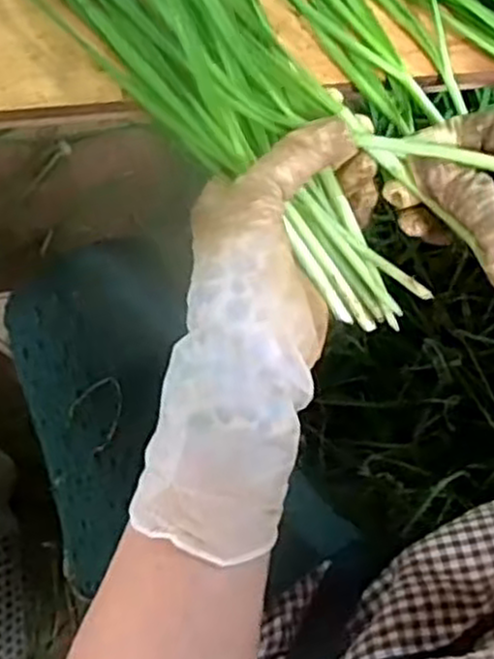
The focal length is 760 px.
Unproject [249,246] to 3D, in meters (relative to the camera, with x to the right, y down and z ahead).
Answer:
(0.001, -0.035, 0.311)

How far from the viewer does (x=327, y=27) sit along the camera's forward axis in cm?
37.8

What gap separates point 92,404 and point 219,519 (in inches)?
7.13

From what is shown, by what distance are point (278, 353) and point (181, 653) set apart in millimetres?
126

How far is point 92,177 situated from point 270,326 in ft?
2.548

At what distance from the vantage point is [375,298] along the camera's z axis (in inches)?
13.55

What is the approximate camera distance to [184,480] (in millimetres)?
316

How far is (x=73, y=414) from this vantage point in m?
0.484

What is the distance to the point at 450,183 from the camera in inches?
12.48

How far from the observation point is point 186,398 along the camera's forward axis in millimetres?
319

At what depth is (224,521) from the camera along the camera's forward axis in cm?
32.4

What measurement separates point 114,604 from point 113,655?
19mm

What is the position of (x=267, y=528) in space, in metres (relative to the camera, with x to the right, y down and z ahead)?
(0.010, 0.084, 0.337)

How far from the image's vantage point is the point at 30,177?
101.4cm

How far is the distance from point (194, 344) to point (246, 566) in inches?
3.98

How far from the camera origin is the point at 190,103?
35.0 centimetres

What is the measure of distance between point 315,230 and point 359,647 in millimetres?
235

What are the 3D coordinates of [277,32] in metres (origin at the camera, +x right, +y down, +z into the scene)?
(0.016, -0.155, 0.381)
